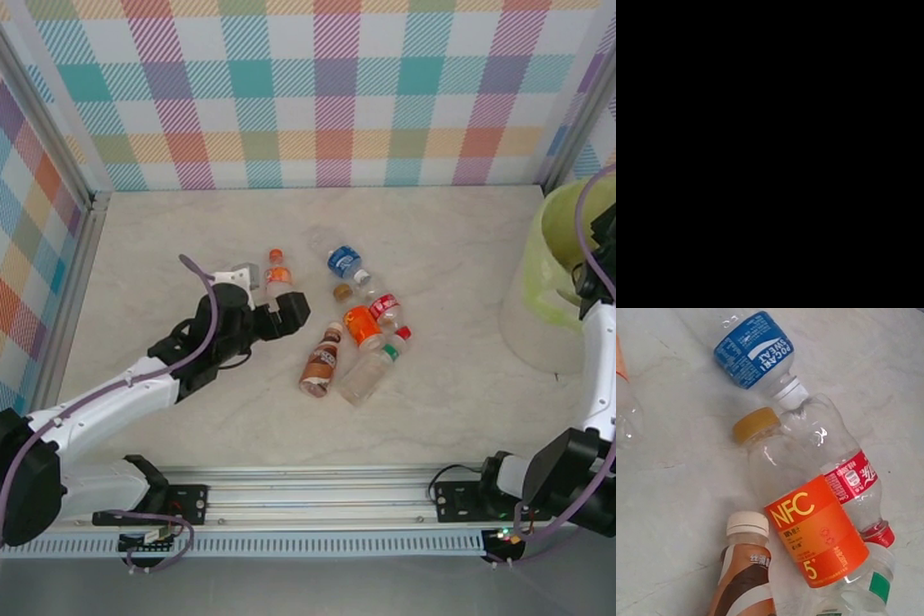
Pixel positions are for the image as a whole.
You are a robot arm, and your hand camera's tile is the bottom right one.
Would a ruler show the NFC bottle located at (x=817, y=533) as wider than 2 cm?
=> Yes
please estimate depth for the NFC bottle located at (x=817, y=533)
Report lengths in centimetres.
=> About 26.7 cm
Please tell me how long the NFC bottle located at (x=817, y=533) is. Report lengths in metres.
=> About 0.148 m
